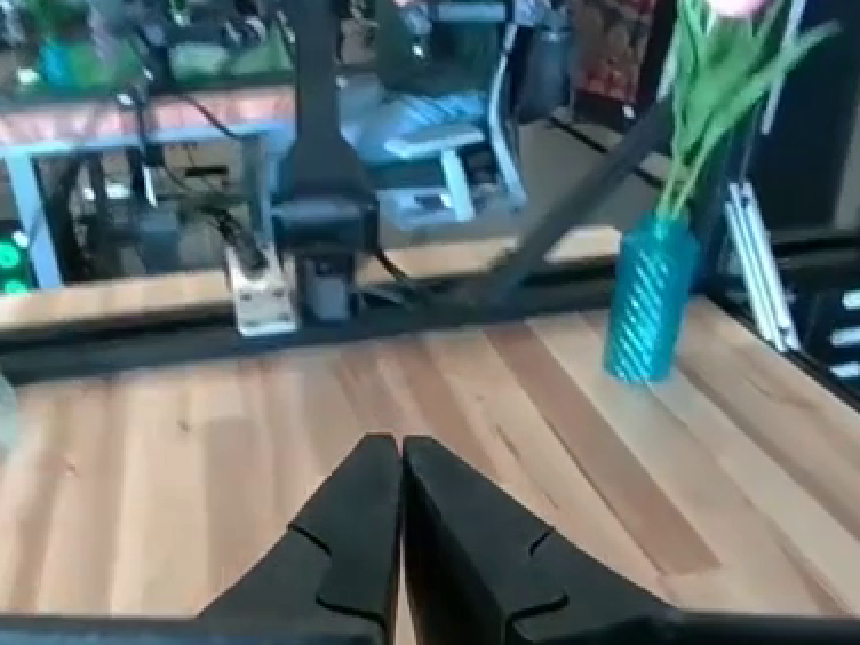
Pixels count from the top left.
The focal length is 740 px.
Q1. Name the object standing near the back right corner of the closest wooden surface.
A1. It is a teal vase holding flowers with green leaves.

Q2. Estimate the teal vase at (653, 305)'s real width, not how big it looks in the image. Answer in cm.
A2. 5.3 cm

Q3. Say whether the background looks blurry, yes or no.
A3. Yes, the background looks blurry.

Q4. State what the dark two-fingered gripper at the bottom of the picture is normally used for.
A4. It is used for grasping and holding objects.

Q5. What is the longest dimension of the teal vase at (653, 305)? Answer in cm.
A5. 13.5 cm

